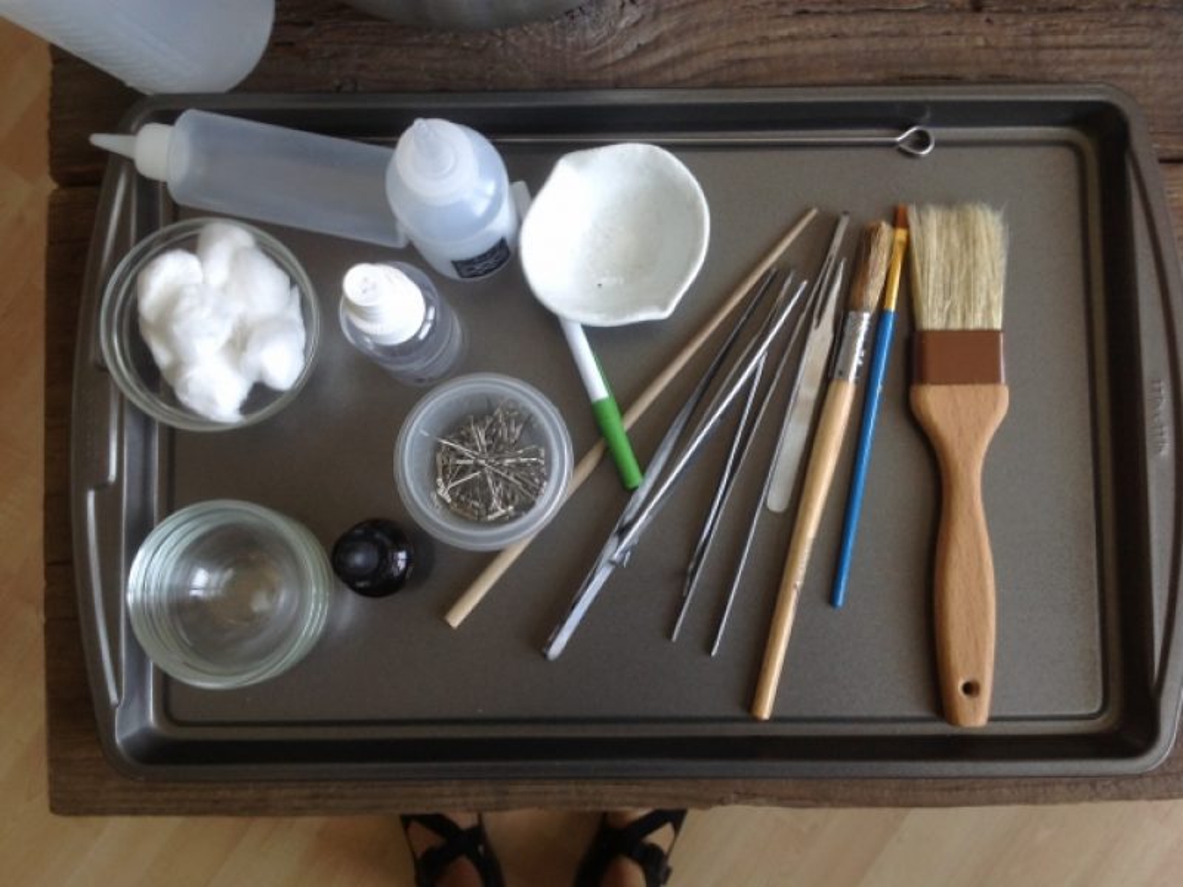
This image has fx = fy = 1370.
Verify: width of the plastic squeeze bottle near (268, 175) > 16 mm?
Yes.
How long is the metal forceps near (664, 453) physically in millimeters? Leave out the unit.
182
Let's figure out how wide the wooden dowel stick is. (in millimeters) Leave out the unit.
5
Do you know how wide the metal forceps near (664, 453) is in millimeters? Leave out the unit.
14
